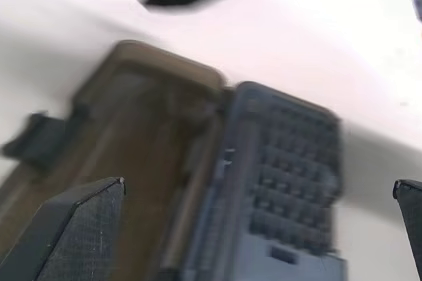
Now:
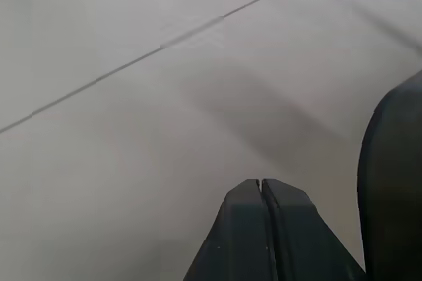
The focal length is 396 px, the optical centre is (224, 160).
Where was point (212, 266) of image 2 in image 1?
on the gripper
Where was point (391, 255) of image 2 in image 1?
on the gripper
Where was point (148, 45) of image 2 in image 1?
out of view
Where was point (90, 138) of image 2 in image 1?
out of view
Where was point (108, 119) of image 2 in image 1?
out of view
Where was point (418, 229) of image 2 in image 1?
on the gripper
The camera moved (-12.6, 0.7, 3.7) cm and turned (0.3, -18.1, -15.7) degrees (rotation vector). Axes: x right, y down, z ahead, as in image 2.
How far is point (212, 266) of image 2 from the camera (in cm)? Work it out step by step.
Match in image 1: it moves with the camera, so can't triangulate
Estimated depth ≈ 6.4 cm
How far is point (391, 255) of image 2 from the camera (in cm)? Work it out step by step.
Match in image 1: it moves with the camera, so can't triangulate
Estimated depth ≈ 6.4 cm
